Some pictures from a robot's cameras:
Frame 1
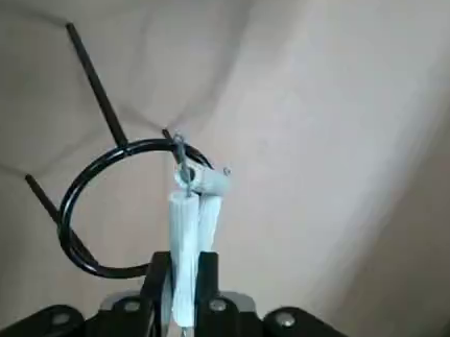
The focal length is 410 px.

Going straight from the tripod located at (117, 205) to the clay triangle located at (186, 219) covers twenty-two centimetres.
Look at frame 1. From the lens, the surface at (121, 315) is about eleven centimetres away.
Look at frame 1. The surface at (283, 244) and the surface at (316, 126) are sixteen centimetres apart.
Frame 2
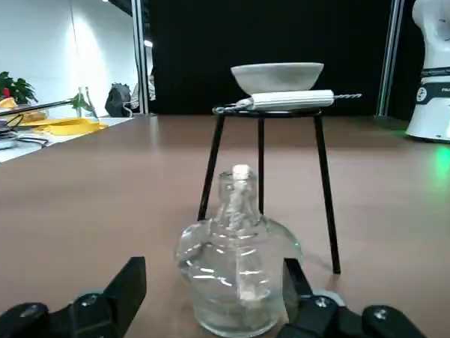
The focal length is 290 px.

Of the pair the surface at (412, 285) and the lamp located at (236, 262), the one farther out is the surface at (412, 285).
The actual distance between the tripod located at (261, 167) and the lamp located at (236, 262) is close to fifteen centimetres.
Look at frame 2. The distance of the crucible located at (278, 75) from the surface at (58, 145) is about sixty-nine centimetres.
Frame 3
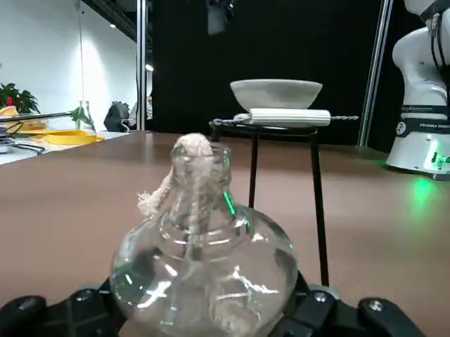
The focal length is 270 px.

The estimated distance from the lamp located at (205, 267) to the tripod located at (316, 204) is twelve centimetres.
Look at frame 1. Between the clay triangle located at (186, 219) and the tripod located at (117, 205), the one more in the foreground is the clay triangle.
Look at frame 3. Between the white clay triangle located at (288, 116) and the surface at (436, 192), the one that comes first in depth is the white clay triangle located at (288, 116).
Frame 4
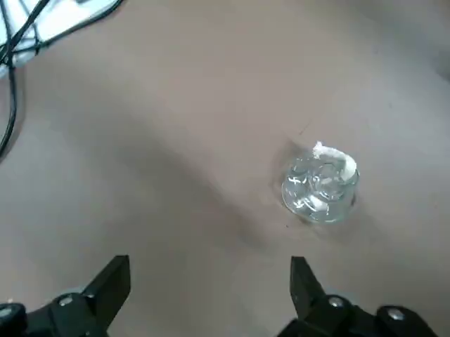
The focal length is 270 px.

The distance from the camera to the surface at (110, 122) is thirty-one centimetres.
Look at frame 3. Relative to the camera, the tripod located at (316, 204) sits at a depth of twenty-one centimetres.
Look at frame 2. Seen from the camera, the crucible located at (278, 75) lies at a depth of nineteen centimetres.
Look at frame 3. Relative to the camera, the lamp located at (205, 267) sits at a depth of eleven centimetres.
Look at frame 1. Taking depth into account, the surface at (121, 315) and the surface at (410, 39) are forty-two centimetres apart.
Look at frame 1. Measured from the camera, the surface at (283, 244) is forty-nine centimetres away.
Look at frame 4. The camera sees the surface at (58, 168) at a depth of twenty-nine centimetres.
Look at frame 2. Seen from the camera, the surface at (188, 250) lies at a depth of sixteen centimetres.
